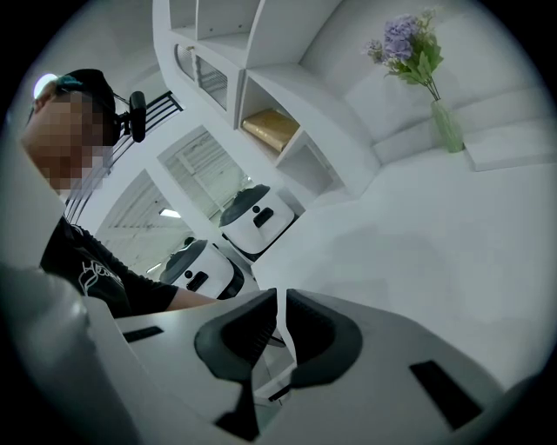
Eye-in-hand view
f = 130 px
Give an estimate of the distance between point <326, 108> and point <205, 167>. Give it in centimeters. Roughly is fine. Somewhere around 314 centimeters.
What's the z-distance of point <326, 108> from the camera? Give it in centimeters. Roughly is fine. Around 33 centimeters.
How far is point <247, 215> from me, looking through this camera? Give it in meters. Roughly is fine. Depth: 0.93 meters.
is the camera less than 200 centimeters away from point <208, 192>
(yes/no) No
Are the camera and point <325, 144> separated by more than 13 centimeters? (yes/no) Yes
